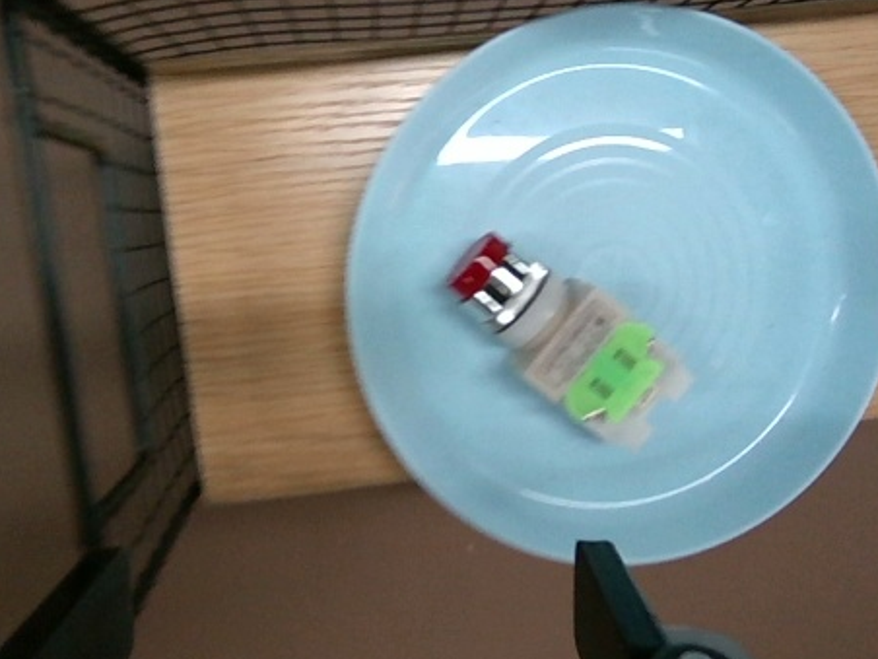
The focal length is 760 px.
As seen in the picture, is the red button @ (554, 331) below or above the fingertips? Above.
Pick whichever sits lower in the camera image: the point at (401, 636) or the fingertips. The point at (401, 636).
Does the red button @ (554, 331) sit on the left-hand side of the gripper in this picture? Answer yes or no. No.
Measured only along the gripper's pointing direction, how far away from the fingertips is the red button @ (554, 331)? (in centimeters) 13.3
